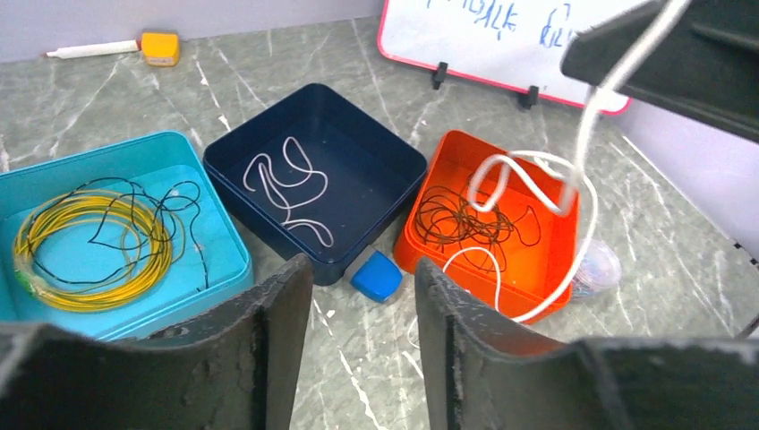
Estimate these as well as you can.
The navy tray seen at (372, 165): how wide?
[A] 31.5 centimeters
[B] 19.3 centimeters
B
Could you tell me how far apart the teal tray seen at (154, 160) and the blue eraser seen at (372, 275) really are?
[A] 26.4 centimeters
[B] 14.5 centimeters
A
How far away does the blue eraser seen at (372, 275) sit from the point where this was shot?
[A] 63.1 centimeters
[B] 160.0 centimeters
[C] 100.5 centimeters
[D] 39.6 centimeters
D
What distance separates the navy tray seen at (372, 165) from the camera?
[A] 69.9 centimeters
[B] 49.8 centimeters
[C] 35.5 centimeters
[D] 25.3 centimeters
B
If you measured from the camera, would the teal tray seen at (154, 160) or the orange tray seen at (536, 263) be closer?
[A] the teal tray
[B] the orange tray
A
